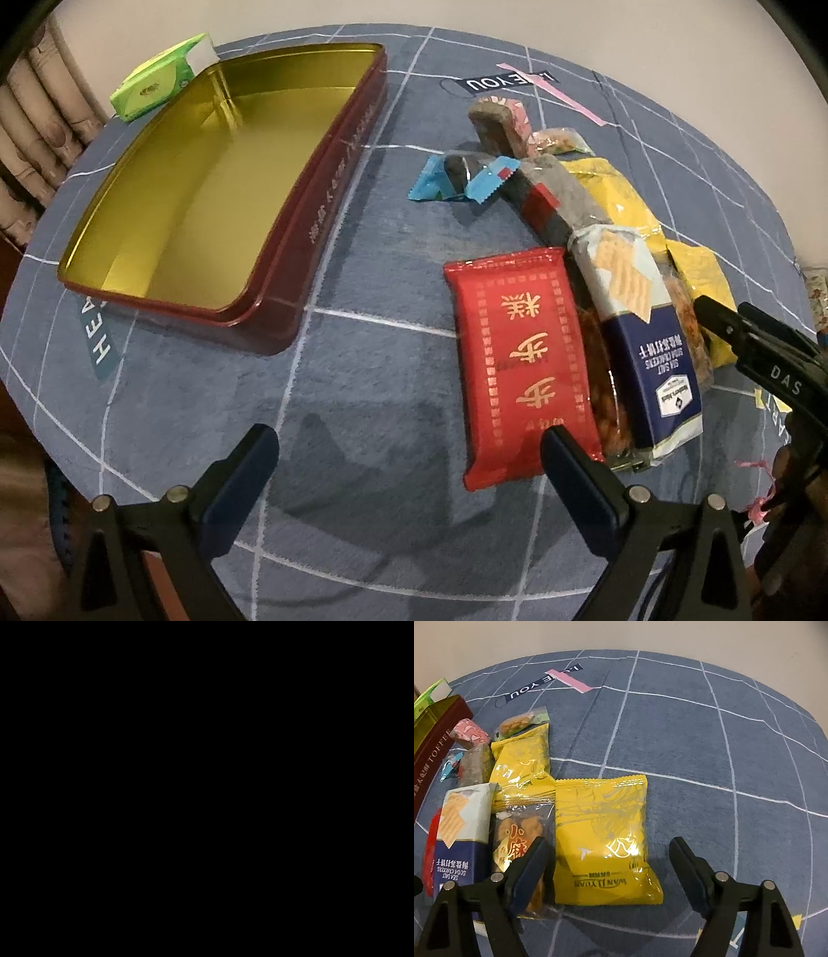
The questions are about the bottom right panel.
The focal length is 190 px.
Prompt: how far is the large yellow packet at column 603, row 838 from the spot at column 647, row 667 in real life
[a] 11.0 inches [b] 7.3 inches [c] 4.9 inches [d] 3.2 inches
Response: a

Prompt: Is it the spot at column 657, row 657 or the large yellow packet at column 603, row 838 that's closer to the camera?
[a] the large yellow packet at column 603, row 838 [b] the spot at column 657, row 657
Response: a

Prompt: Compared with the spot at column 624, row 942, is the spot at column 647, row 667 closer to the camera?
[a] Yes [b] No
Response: b

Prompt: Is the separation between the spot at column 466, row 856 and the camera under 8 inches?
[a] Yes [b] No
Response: a

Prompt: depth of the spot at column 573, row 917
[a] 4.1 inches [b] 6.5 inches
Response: a

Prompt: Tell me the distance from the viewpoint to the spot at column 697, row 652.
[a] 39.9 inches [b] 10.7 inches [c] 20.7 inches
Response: b

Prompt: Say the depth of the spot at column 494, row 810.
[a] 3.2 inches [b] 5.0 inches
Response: b

